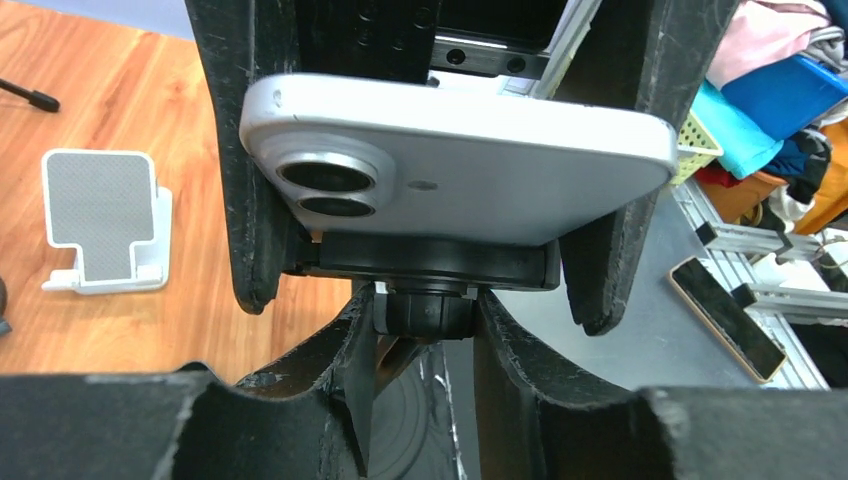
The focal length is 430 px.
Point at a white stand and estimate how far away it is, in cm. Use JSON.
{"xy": [104, 221], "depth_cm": 30.6}
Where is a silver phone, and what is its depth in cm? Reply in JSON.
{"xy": [481, 140], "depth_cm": 6.4}
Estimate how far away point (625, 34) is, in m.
0.09
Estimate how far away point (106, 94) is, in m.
0.46
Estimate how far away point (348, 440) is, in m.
0.08
